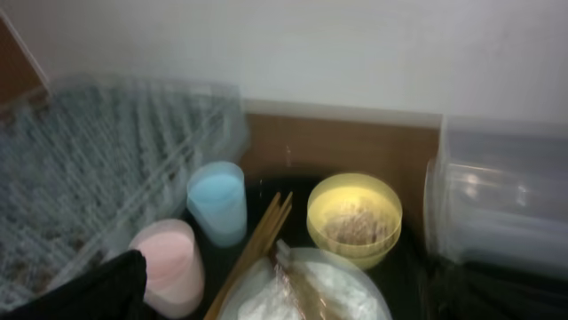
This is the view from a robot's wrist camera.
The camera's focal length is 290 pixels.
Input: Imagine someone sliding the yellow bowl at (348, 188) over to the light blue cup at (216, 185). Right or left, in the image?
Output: Left.
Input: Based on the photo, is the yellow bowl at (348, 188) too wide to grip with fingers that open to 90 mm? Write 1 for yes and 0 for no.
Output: 1
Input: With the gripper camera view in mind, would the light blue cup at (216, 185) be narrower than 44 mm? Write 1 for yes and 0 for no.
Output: 0
